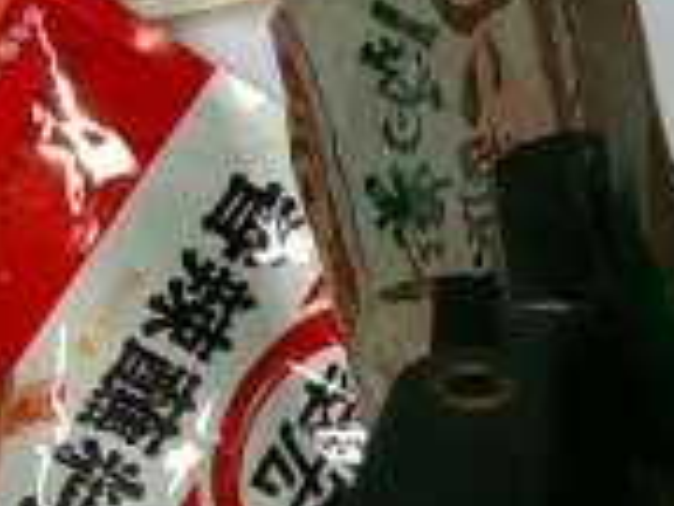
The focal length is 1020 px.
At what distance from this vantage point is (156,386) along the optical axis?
11.58 inches

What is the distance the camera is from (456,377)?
70 millimetres

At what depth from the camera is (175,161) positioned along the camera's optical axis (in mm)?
294

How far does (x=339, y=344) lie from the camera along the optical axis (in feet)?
1.001

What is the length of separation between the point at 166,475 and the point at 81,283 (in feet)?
0.189

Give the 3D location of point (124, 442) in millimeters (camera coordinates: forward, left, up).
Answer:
(292, 56, -50)

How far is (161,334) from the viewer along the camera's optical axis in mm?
294

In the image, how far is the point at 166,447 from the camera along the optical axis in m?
0.295

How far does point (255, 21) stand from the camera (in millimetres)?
314

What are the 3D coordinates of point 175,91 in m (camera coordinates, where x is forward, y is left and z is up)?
(0.299, 0.045, 0.047)

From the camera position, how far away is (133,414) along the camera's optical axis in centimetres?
29.2

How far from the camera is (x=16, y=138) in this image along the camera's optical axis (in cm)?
28.6

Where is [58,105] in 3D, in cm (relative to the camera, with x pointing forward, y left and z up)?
(28.9, 7.5, 4.1)
